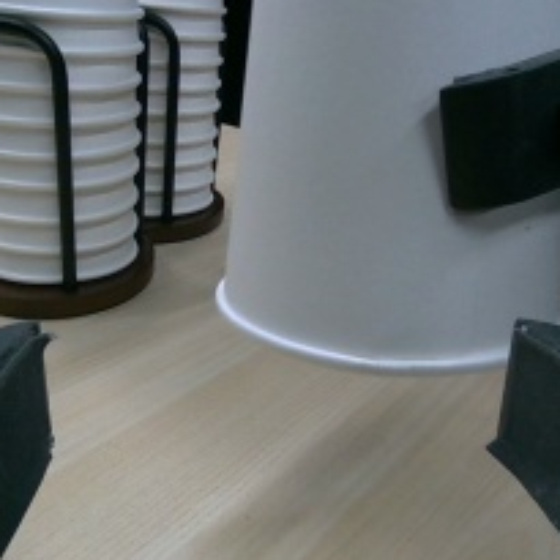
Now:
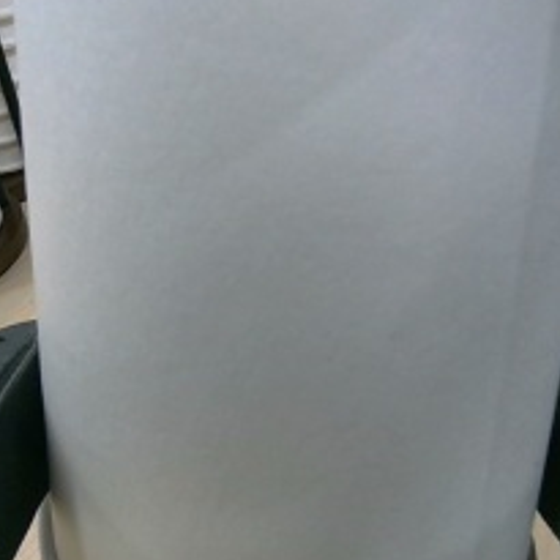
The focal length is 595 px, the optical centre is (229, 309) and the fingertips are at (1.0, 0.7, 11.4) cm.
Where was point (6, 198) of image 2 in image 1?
[143, 238]
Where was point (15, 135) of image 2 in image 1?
[162, 186]
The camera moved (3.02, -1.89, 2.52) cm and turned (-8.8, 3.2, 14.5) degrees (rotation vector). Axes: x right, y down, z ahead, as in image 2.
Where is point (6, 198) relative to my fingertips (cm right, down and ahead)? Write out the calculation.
Match in image 1: (143, 238)
Lens distortion: small
Without the rotation = (143, 238) rotated by (8.8, -3.2, -14.5) degrees = (79, 172)
Parallax in x = 79 - 6 = 73 px
Pixels from centre = 79 - 229 = -150 px
Depth = (focal length * move right - pixels from centre * move ahead) / parallax = (595 * 3.02 - (-150) * 2.52) / 73 = (1796.9 - (-378)) / 73 = 2174.9 / 73 = 29.8 cm
Right of the camera = (x - centre x) * depth / focal length = (6 - 229) * 29.8 / 595 = -11.2 cm
Down from the camera = (y - centre y) * depth / focal length = (198 - 309) * 29.8 / 595 = -5.6 cm
Offset = (right, down, depth) - fingertips = (-11.2, -5.6, 29.8) - (1.0, 0.7, 11.4) = (-12.2, -6.3, 18.4) cm
Between the fingers? no
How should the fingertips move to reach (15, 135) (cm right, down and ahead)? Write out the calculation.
Match in image 1: (162, 186)
Lens distortion: small
Without the rotation = (162, 186) rotated by (8.8, -3.2, -14.5) degrees = (83, 113)
Parallax in x = 83 - 15 = 68 px
Pixels from centre = 83 - 229 = -146 px
Depth = (focal length * move right - pixels from centre * move ahead) / parallax = (595 * 3.02 - (-146) * 2.52) / 68 = (1796.9 - (-367.92)) / 68 = 2164.82 / 68 = 31.8 cm
Right of the camera = (x - centre x) * depth / focal length = (15 - 229) * 31.8 / 595 = -11.4 cm
Down from the camera = (y - centre y) * depth / focal length = (135 - 309) * 31.8 / 595 = -9.3 cm
Offset = (right, down, depth) - fingertips = (-11.4, -9.3, 31.8) - (1.0, 0.7, 11.4) = (-12.4, -10.0, 20.4) cm
Between the fingers? no
